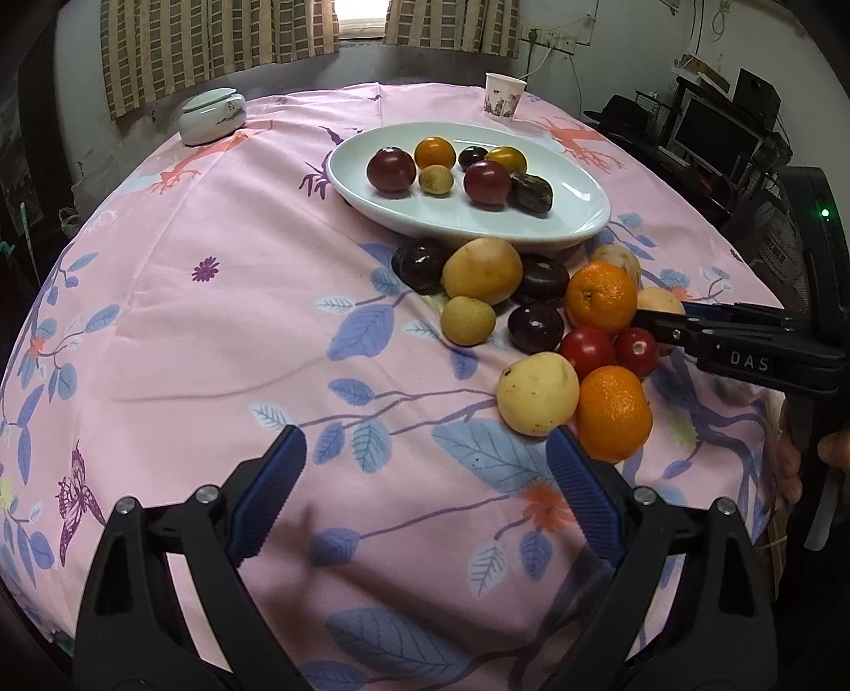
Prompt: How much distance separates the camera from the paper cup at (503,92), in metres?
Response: 0.422

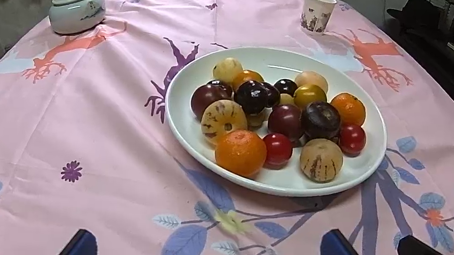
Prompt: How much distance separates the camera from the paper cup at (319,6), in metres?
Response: 0.464

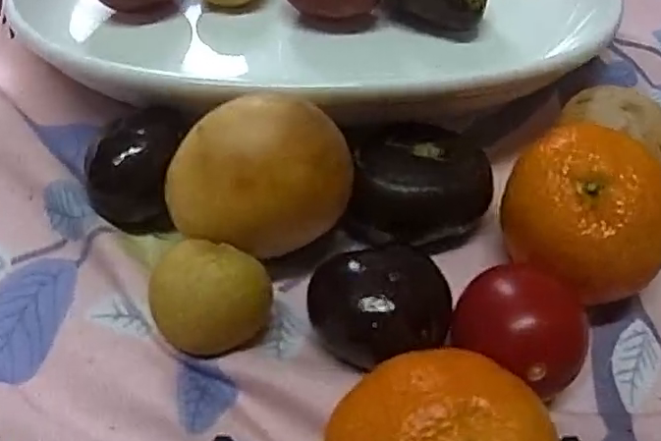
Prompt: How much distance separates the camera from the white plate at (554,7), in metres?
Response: 0.239

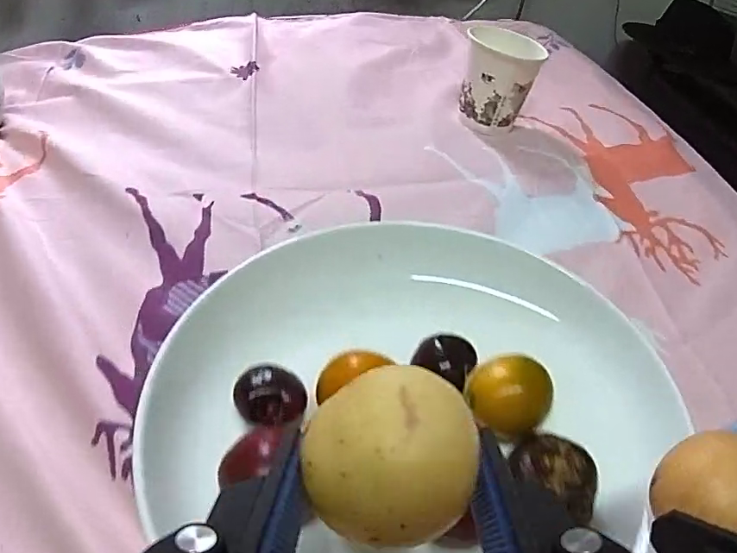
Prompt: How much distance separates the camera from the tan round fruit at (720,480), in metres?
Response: 0.126

